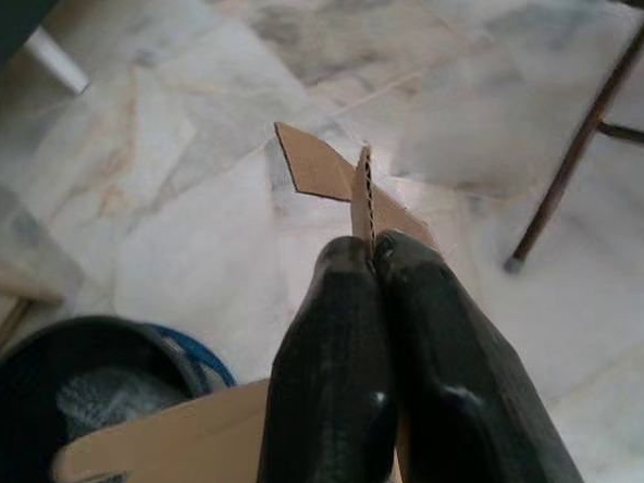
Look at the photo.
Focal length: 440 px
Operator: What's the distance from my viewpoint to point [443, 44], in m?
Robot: 0.872 m
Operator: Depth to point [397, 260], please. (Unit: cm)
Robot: 7.3 cm
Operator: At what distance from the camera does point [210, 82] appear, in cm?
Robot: 90.8 cm
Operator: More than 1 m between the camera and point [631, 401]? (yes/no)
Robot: No
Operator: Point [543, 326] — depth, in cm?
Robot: 66.7 cm
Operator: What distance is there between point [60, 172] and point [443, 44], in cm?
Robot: 81.1 cm
